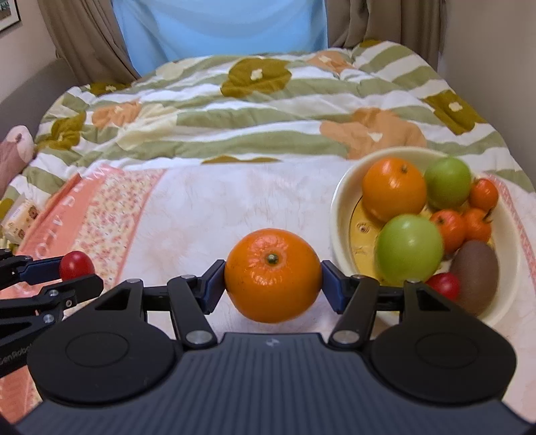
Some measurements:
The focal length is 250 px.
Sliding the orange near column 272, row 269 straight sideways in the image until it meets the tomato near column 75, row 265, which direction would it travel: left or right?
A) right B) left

B)

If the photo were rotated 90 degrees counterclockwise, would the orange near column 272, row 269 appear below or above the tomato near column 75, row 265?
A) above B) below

A)

